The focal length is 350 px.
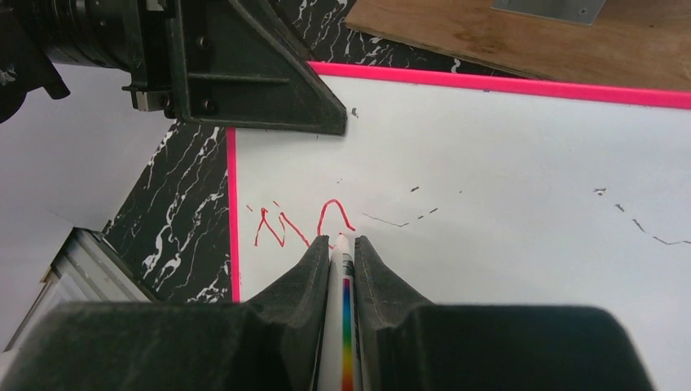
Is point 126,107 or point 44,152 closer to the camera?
point 44,152

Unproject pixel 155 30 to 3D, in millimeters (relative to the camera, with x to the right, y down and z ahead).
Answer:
(-90, -79, 165)

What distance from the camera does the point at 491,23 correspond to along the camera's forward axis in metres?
0.37

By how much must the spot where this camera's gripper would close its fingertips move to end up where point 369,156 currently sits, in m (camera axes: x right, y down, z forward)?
(0.019, -0.038, 0.024)

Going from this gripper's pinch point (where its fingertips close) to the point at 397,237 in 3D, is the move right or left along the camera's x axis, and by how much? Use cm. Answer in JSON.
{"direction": "right", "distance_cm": 3.4}

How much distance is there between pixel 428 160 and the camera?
0.16 meters

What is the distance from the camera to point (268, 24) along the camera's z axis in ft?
0.55

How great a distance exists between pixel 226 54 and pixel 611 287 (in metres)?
0.20

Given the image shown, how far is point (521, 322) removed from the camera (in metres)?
0.03

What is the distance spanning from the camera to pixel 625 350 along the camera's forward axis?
0.03 metres

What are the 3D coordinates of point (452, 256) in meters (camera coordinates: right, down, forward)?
(0.051, 0.028, 0.170)

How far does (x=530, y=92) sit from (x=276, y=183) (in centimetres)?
13.1

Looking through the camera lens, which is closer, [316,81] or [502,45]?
[316,81]

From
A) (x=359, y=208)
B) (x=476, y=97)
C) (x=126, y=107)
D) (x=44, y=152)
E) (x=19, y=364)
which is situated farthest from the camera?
(x=126, y=107)

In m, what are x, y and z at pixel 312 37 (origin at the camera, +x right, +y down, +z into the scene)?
(-0.047, -0.225, 0.488)

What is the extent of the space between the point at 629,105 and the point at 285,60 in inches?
5.56

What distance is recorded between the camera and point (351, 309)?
10.6cm

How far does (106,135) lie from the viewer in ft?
1.74

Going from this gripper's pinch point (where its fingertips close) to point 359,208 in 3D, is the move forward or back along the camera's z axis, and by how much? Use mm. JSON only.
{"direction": "forward", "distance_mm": 33}

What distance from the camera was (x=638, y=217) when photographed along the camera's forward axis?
0.14 metres

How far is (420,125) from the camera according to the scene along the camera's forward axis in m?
0.16

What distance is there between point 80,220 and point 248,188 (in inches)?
19.83

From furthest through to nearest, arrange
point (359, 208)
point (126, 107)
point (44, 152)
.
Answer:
point (126, 107)
point (44, 152)
point (359, 208)

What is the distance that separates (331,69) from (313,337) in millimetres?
130

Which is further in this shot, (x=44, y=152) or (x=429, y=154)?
(x=44, y=152)

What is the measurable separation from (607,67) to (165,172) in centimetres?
54.8

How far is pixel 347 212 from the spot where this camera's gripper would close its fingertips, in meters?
0.04
